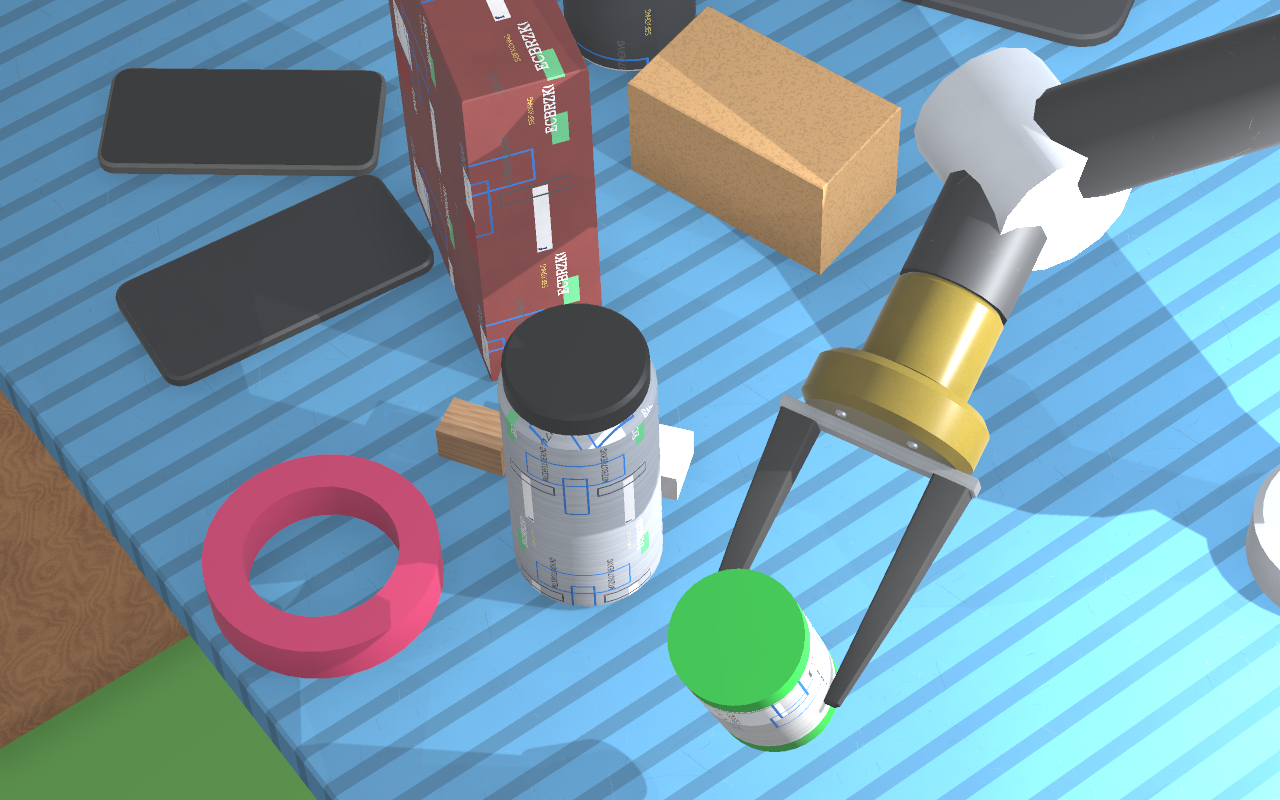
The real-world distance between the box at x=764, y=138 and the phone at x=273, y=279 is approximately one foot.
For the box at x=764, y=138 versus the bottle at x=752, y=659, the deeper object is the box.
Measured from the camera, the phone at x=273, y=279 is five feet away.
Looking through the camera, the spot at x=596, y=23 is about five feet away.
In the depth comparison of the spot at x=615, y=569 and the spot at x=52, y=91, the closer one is the spot at x=615, y=569.
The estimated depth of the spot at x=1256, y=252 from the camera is five feet.
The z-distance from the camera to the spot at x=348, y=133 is five feet.
